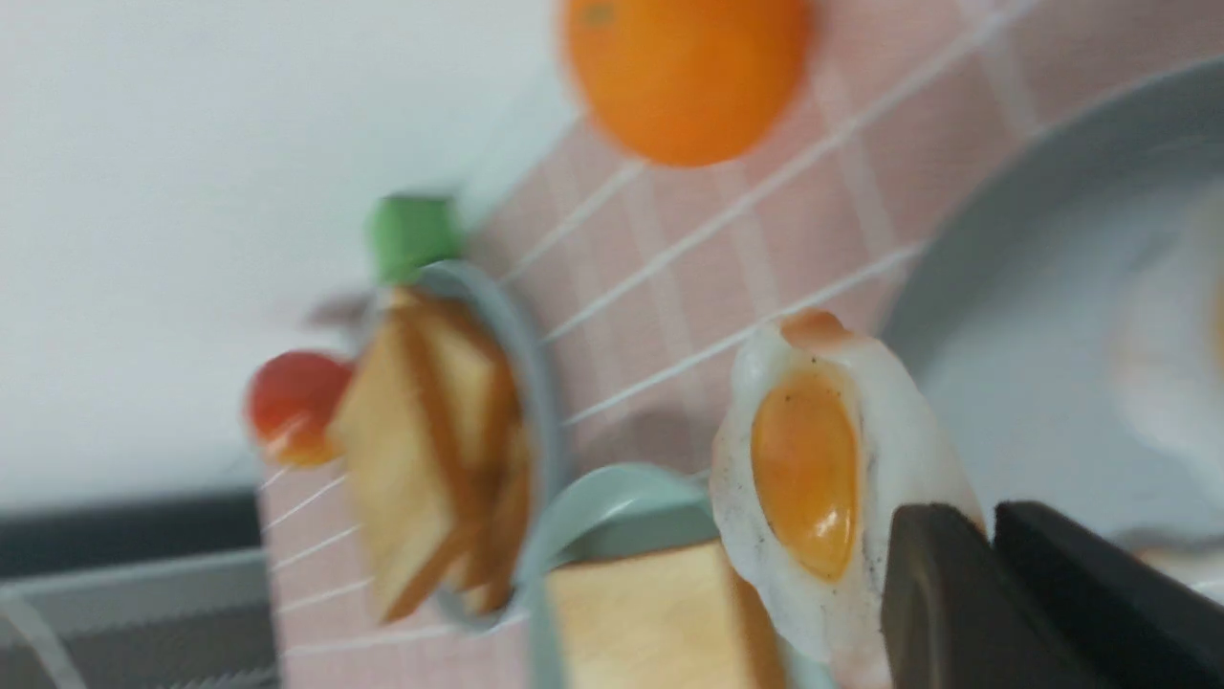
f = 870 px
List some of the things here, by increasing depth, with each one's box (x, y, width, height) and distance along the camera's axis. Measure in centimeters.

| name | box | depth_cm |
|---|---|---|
| gray plate | [883, 62, 341, 483] | 20.2 |
| orange fruit | [563, 0, 249, 167] | 22.9 |
| bread slice | [545, 541, 240, 148] | 29.0 |
| light green bowl | [520, 464, 316, 225] | 34.1 |
| bread slice | [392, 288, 125, 302] | 36.9 |
| gray plate | [416, 260, 156, 373] | 38.4 |
| bread slice | [329, 311, 151, 311] | 39.3 |
| bread slice | [464, 422, 70, 193] | 39.5 |
| green block | [367, 196, 95, 88] | 44.8 |
| orange fruit | [245, 351, 108, 115] | 53.9 |

